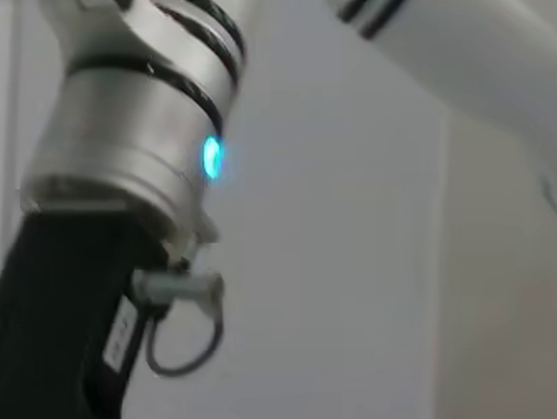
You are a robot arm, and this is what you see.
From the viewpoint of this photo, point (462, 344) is 1.855 meters away.
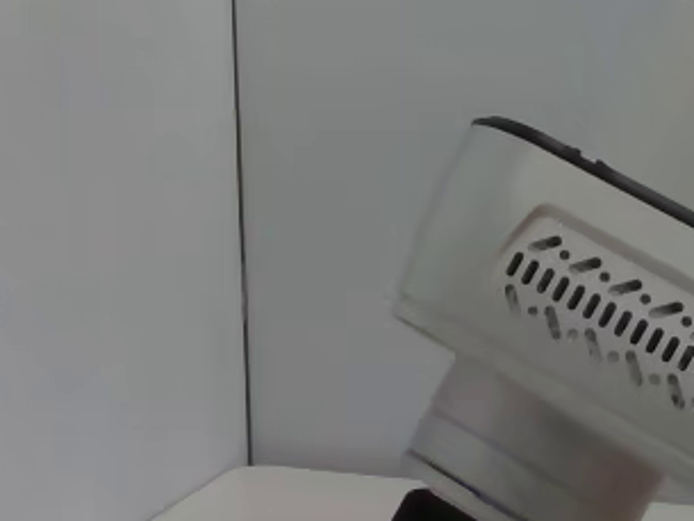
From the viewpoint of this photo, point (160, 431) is 0.925 meters away.
